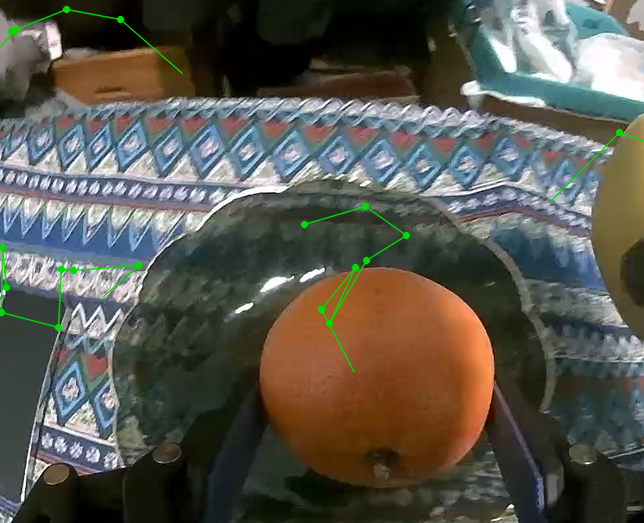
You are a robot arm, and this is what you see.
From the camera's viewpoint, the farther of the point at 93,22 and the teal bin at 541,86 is the point at 93,22.
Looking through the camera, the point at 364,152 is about 32 cm away.
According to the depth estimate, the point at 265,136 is 32 cm from the camera.
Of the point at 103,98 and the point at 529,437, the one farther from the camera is the point at 103,98.
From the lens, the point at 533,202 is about 28 cm away.
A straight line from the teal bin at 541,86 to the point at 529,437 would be 49 cm long.
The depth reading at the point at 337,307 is 9 cm.
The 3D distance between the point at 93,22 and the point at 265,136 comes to 70 cm.
